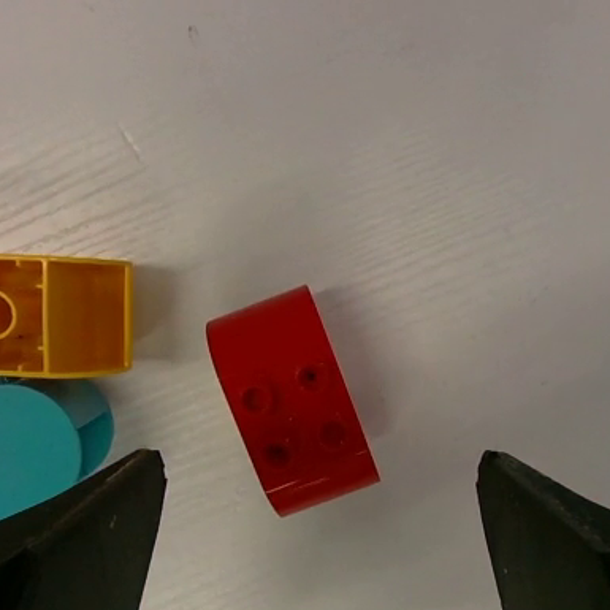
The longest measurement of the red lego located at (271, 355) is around 5.8 cm.
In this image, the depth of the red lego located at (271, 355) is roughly 16.5 cm.
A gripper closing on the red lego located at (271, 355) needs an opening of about 3.0 cm.
